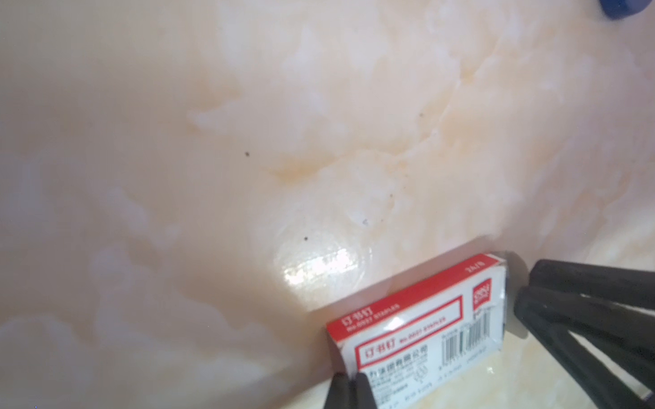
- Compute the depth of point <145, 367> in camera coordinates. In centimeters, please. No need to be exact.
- 8 cm
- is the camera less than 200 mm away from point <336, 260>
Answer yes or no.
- Yes
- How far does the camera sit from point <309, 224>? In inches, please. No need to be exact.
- 3 in
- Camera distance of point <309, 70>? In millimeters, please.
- 78 mm
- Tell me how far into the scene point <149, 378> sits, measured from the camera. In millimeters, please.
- 79 mm
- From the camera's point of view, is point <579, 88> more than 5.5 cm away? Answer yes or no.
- Yes
